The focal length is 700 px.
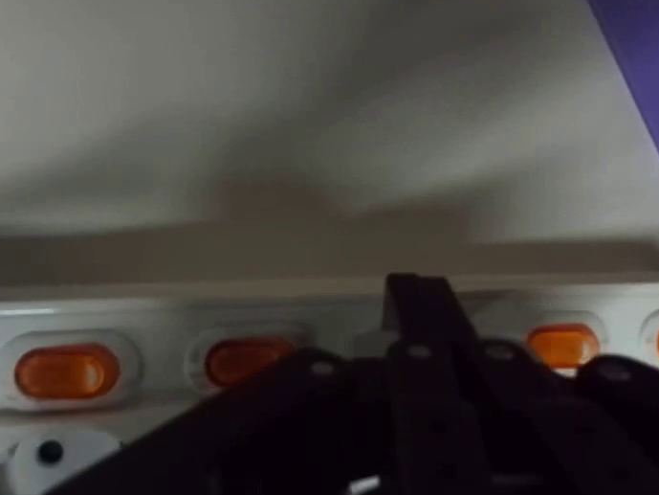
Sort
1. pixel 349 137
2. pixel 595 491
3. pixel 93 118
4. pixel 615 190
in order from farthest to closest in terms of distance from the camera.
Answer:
pixel 615 190 > pixel 349 137 > pixel 93 118 > pixel 595 491

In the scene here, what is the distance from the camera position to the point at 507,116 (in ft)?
0.728

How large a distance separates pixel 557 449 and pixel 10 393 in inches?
4.48

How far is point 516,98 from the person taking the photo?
0.222 metres

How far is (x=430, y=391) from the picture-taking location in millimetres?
113

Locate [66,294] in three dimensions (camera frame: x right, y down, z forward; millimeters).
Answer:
(-62, 11, 162)

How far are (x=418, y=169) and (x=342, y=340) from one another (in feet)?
0.220

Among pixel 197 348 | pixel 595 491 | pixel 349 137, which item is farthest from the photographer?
pixel 349 137

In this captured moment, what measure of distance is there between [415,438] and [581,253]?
15.5cm

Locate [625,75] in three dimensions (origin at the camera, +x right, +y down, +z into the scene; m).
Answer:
(0.096, -0.056, 0.233)

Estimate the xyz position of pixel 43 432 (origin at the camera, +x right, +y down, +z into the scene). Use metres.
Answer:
(-0.064, 0.041, 0.153)

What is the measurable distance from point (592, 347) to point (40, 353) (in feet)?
0.453

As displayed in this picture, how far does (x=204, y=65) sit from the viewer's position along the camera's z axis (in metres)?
0.193

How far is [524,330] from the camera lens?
0.183 m

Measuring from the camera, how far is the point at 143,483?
0.091m

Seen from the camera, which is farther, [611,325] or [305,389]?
[611,325]

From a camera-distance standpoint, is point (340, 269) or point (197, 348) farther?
point (340, 269)

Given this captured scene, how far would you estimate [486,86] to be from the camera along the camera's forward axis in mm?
219

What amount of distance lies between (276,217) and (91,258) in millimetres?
53

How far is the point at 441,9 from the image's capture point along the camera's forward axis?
0.700 ft

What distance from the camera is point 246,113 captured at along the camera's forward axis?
198mm

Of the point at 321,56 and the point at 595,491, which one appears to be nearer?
the point at 595,491

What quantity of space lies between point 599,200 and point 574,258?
0.81 inches
